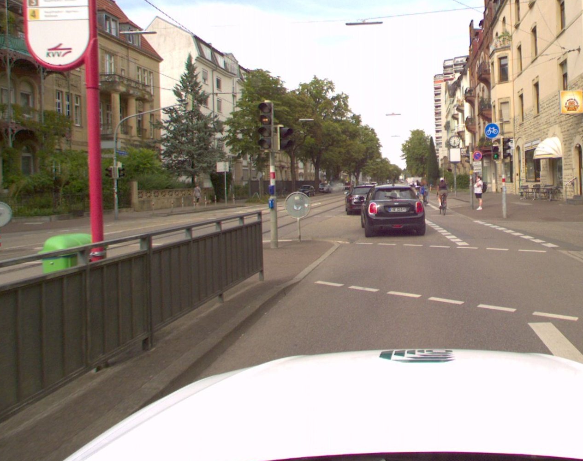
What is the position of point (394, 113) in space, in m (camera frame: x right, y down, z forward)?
(11.37, -12.69, 47.55)

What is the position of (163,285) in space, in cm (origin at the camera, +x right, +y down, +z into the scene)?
(-107, 47, 458)

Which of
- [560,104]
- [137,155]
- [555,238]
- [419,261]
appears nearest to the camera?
[419,261]

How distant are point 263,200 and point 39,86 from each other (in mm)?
18522

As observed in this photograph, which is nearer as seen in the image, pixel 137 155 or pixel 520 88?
pixel 520 88

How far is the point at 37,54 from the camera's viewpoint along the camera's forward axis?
13.0 feet

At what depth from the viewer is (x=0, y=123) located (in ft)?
95.6

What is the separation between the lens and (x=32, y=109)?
30380 millimetres

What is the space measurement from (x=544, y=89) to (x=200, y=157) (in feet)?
92.4

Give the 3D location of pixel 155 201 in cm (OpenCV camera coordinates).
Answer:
(-897, -218, 3504)

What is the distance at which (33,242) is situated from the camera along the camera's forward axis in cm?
1676

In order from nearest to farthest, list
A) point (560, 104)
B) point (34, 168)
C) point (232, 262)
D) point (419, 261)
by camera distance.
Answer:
point (232, 262) < point (419, 261) < point (560, 104) < point (34, 168)

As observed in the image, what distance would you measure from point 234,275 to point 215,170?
35.1 meters

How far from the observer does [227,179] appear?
1779 inches

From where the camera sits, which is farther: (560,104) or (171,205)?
(171,205)

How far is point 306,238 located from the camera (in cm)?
1260

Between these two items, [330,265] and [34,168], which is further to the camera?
[34,168]

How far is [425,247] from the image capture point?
32.1 feet

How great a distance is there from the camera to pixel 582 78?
1690 centimetres

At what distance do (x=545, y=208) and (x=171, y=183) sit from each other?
91.6 feet

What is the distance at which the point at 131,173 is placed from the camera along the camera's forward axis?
32817 millimetres

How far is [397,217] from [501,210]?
9.90 m

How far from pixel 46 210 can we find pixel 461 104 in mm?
48611
